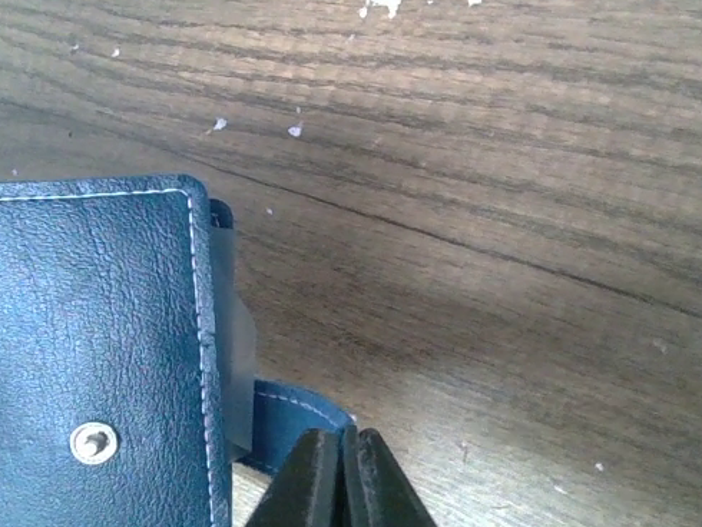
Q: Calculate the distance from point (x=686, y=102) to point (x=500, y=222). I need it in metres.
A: 0.060 metres
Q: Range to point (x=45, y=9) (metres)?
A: 0.258 metres
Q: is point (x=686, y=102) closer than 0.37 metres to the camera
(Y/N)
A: Y
